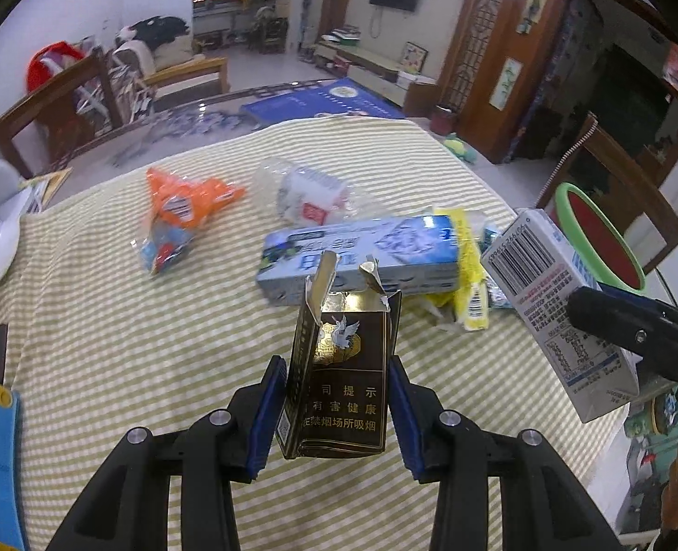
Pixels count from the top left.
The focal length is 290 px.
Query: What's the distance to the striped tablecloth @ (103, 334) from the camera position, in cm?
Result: 18.0
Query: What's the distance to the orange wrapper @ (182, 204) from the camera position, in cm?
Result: 20.7
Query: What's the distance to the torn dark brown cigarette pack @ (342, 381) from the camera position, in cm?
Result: 10.4
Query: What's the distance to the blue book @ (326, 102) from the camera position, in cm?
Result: 46.7
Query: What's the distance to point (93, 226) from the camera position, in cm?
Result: 24.3
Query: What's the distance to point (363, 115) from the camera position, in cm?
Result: 45.5
